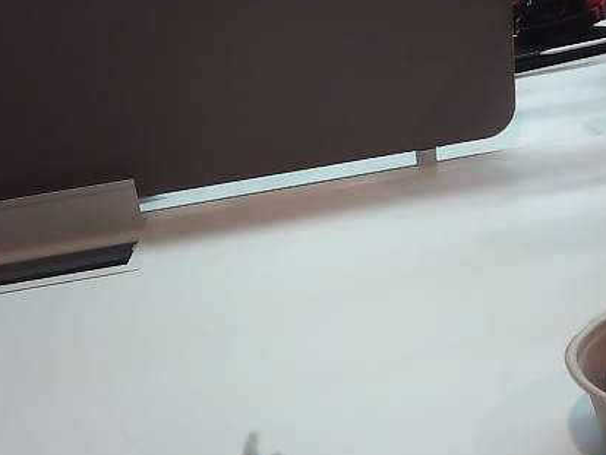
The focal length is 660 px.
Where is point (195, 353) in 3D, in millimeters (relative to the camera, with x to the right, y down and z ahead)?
(-75, 88, 469)

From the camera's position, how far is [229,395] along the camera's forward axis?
1.371 ft

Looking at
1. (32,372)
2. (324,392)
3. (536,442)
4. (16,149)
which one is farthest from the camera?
(16,149)

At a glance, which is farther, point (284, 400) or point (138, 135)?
point (138, 135)

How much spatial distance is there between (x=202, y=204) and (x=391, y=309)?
336 millimetres

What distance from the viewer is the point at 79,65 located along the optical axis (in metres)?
0.68

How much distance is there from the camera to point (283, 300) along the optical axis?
1.694 feet

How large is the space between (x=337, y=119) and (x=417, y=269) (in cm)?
25.3

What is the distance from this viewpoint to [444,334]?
1.440ft

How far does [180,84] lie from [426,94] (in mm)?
261

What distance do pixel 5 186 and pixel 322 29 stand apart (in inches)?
14.88

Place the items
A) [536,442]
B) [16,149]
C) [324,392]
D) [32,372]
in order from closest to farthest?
[536,442] < [324,392] < [32,372] < [16,149]

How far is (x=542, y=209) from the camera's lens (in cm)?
58.8

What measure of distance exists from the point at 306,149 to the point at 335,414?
39.9 centimetres

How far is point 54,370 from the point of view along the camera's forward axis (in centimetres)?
48.1

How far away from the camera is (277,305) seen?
20.20 inches

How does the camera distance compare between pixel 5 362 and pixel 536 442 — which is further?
pixel 5 362

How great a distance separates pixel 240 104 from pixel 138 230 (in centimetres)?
17.2

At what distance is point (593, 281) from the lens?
0.47 m

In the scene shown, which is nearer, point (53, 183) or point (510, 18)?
point (510, 18)

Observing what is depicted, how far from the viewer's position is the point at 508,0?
0.68m

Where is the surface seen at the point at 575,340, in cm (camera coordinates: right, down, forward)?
(13.5, 5.6, 32.6)

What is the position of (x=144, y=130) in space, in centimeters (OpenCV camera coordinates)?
(-16.8, -10.3, 71.2)
